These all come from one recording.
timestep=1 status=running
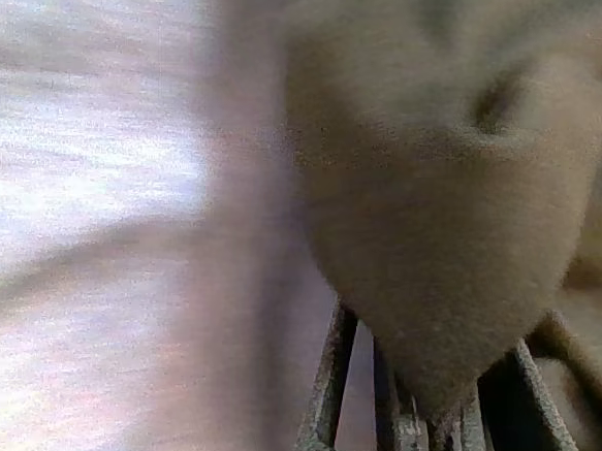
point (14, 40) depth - 0.117 m
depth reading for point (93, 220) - 0.125 m
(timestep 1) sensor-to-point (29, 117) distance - 0.119 m
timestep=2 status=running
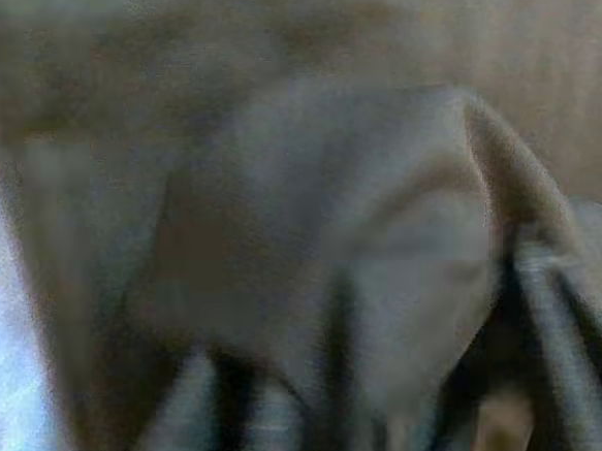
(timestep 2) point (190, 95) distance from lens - 0.131 m
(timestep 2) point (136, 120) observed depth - 0.130 m
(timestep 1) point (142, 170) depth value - 0.128 m
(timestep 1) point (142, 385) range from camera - 0.131 m
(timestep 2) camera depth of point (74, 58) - 0.131 m
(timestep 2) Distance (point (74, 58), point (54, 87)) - 0.007 m
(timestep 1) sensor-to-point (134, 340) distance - 0.129 m
